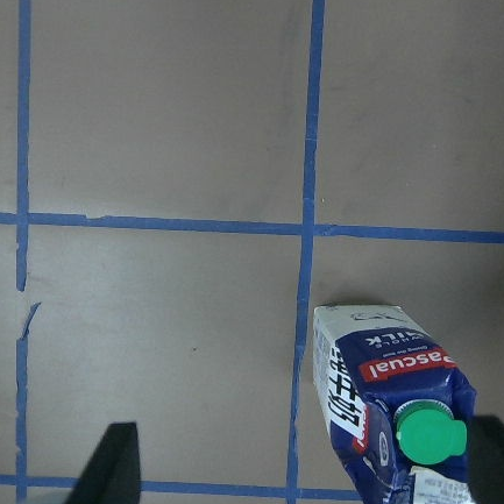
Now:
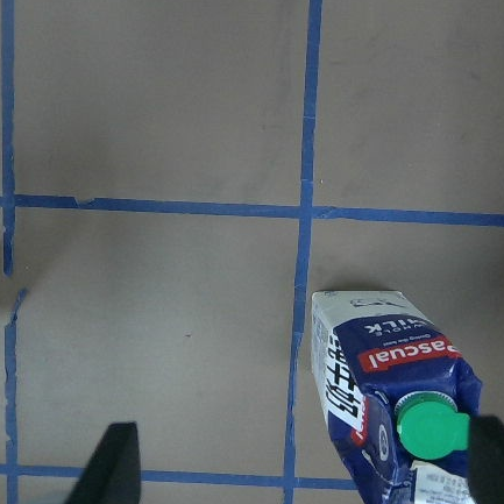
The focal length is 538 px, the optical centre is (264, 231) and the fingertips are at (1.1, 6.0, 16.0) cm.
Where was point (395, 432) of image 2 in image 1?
[395, 439]
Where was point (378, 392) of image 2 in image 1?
[379, 401]
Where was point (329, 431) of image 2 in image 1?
[331, 439]
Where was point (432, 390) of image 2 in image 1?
[429, 398]
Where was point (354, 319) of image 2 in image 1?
[355, 332]
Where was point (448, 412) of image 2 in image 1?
[445, 419]
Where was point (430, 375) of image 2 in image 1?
[427, 384]
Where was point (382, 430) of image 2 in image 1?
[382, 437]
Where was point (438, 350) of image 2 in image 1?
[435, 361]
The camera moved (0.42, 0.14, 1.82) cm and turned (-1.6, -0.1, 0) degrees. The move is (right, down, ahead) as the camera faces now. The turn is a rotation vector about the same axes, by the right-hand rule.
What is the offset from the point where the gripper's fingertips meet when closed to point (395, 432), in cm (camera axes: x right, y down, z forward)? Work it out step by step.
In image 1: (395, 439)
Lens distortion: small
With the camera's turn undone = (395, 439) rotated by (1.6, 0.1, 0) degrees = (395, 422)
Shift in y = 422 − 432 = -10 px
Pixels from centre = 422 − 231 = 191 px
Depth = (focal length × move down − pixels from centre × move ahead) ÷ shift = (538 × 0.14 − 191 × 1.82) ÷ (-10) = (75.32 − 347.62) ÷ (-10) = -272.3 ÷ (-10) = 27.2 cm
Right of the camera = (x − centre x) × depth ÷ focal length = (395 − 264) × 27.2 ÷ 538 = 6.6 cm
Down from the camera = (y − centre y) × depth ÷ focal length = (432 − 231) × 27.2 ÷ 538 = 10.2 cm
Offset = (right, down, depth) − fingertips = (6.6, 10.2, 27.2) − (1.1, 6.0, 16.0) = (5.5, 4.2, 11.2) cm
Between the fingers? no
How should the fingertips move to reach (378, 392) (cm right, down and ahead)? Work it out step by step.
In image 1: (379, 401)
Lens distortion: small
With the camera's turn undone = (379, 401) rotated by (1.6, 0.1, 0) degrees = (379, 385)
Shift in y = 385 − 392 = -7 px, too small to triangulate
Depth by eye ≈ 27.5 cm
Right of the camera = (x − centre x) × depth ÷ focal length = (378 − 264) × 27.5 ÷ 538 = 5.8 cm
Down from the camera = (y − centre y) × depth ÷ focal length = (392 − 231) × 27.5 ÷ 538 = 8.2 cm
Offset = (right, down, depth) − fingertips = (5.8, 8.2, 27.5) − (1.1, 6.0, 16.0) = (4.7, 2.2, 11.5) cm
Between the fingers? no
